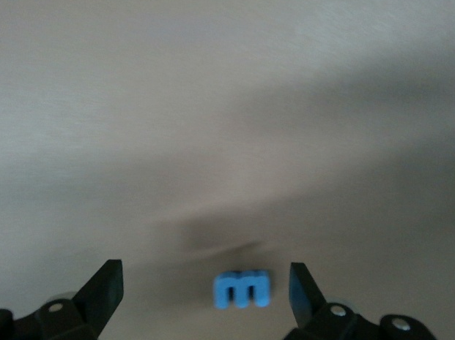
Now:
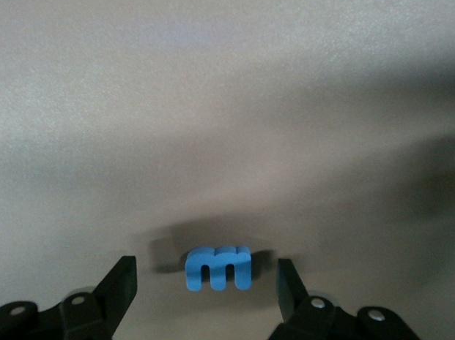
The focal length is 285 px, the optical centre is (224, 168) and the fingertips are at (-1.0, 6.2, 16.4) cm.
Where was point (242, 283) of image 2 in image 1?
[262, 300]
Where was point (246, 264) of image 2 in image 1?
[265, 284]
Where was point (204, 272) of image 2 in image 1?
[229, 292]
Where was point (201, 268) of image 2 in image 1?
[226, 290]
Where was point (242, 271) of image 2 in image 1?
[261, 290]
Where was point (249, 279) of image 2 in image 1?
[268, 297]
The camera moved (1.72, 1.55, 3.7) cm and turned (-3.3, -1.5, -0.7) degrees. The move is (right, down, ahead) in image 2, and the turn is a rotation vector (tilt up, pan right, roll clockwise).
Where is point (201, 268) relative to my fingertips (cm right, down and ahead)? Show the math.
Match in image 1: (226, 290)
Lens distortion: small
Without the rotation = (226, 290) rotated by (3.3, 1.5, 0.7) degrees = (232, 271)
Parallax in x = 232 − 201 = 31 px
Pixels from centre = 232 − 224 = 8 px
Depth = (focal length × move right − pixels from centre × move ahead) / parallax = (285 × 1.72 − 8 × 3.7) / 31 = (490.2 − 29.6) / 31 = 460.6 / 31 = 14.9 cm
Right of the camera = (x − centre x) × depth / focal length = (201 − 224) × 14.9 / 285 = -1.2 cm
Down from the camera = (y − centre y) × depth / focal length = (268 − 168) × 14.9 / 285 = 5.2 cm
Offset = (right, down, depth) − fingertips = (-1.2, 5.2, 14.9) − (-1.0, 6.2, 16.4) = (-0.2, -1.0, -1.5) cm
Between the fingers? maybe
